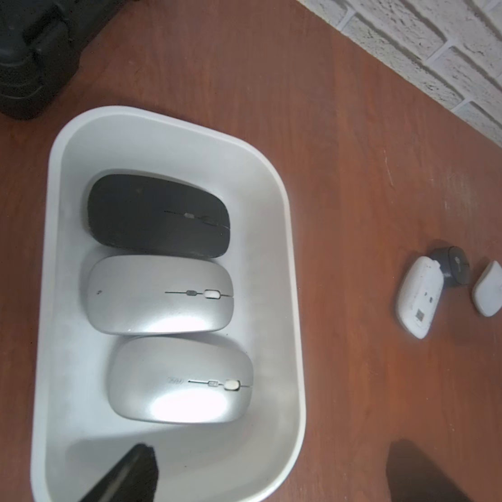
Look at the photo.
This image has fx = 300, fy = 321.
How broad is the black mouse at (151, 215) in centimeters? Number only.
5.7

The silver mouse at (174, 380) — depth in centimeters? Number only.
21.9

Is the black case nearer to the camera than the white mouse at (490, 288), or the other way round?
black case

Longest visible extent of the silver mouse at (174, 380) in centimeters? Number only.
10.7

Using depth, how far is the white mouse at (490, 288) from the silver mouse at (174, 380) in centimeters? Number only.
51.2

